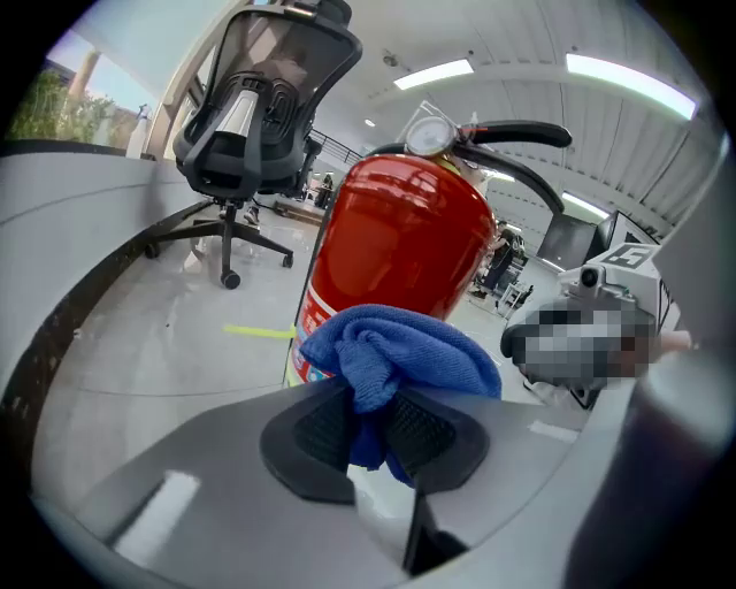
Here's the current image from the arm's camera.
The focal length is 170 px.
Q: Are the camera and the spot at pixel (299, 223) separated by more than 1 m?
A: yes
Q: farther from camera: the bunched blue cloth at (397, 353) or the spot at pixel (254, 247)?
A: the spot at pixel (254, 247)
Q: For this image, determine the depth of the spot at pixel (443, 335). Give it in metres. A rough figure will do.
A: 0.08 m
